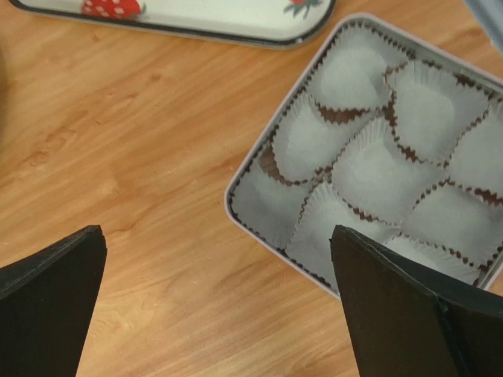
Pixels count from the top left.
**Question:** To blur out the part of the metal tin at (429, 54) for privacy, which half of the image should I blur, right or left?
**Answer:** Right

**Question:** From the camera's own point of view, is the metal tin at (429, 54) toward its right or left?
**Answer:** Right

